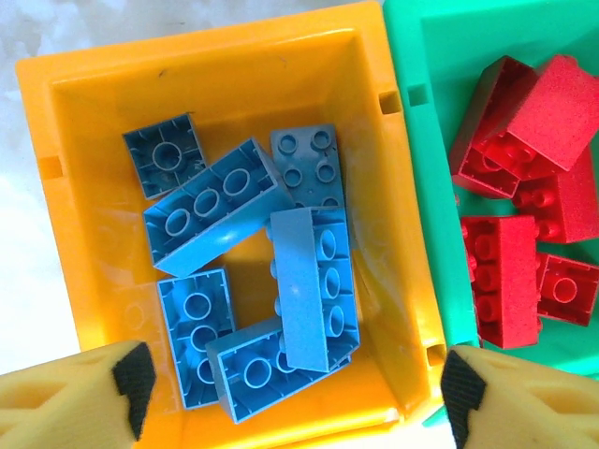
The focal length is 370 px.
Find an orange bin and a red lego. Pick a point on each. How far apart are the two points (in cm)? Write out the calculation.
Orange bin: pixel (314, 67), depth ≈ 14.3 cm
Red lego: pixel (500, 242), depth ≈ 17.4 cm
Gap across the image ≈ 11.4 cm
Depth gap = 17.4 − 14.3 = 3.1 cm
Total distance = √(gap across the image² + depth gap²) = √(11.4² + 3.1²) = 11.8 cm
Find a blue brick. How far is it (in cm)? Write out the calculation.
Pixel: (223, 205)
Edges: (152, 254), (275, 169)
Span in pixels = √((275 − 152)² + (254 − 169)²) = 150 px
Physical span ≈ 6.5 cm
Depth = focal length × physical span ÷ span in pixels = 370 × 6.5 ÷ 150 = 16.0 cm
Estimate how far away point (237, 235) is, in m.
0.156
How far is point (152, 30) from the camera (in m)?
0.191
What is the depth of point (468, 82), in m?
0.201
